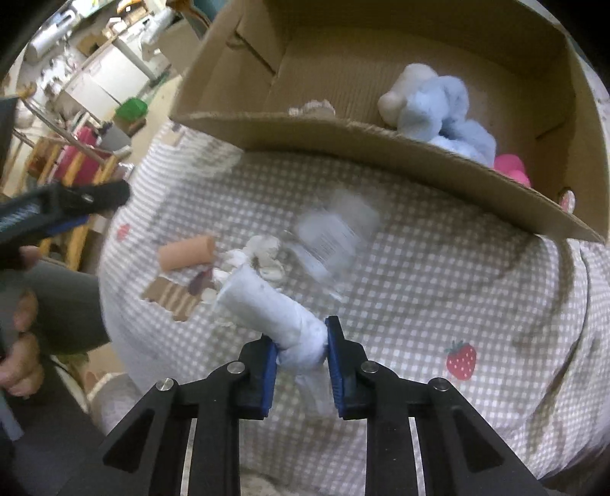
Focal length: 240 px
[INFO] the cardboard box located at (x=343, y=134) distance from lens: 9.5 cm
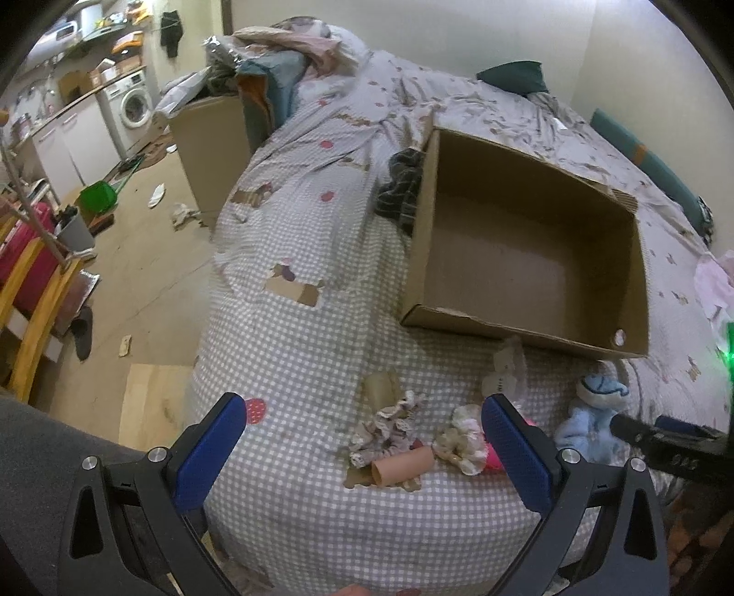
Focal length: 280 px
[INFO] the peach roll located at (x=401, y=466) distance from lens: 19.0 cm
